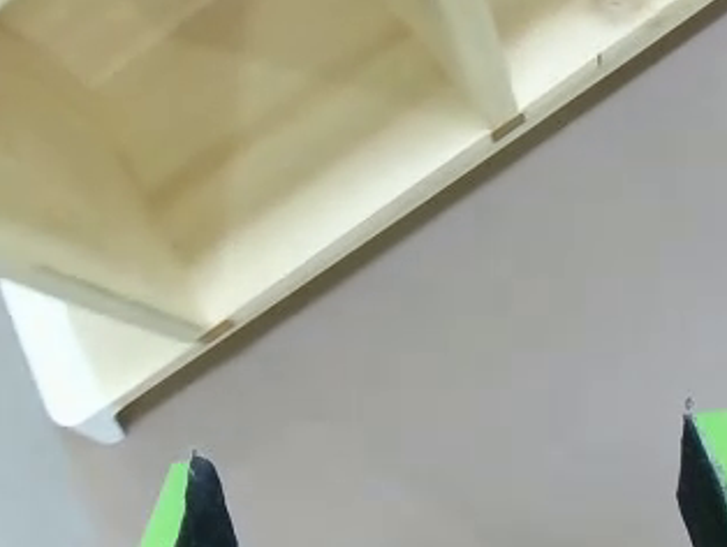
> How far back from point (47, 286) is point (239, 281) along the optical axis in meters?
0.125 m
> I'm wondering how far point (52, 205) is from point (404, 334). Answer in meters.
0.222 m
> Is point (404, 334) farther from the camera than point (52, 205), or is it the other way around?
point (404, 334)
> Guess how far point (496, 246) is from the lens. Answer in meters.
0.481 m
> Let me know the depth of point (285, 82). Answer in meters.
0.469 m
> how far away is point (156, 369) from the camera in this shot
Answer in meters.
0.468 m
